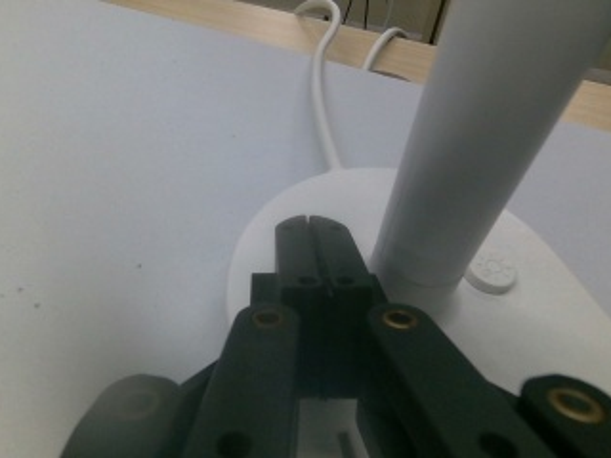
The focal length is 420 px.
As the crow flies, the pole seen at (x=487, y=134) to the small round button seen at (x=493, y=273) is 6.0 cm.
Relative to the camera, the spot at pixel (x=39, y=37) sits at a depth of 26.2 cm.
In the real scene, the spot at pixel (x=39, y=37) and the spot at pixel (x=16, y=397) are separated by 25.0 cm, point to point.
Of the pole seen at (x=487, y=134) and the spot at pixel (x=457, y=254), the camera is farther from the spot at pixel (x=457, y=254).
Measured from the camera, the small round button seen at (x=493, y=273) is 11.8 cm away.
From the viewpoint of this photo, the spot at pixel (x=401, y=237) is 9.4 cm away.
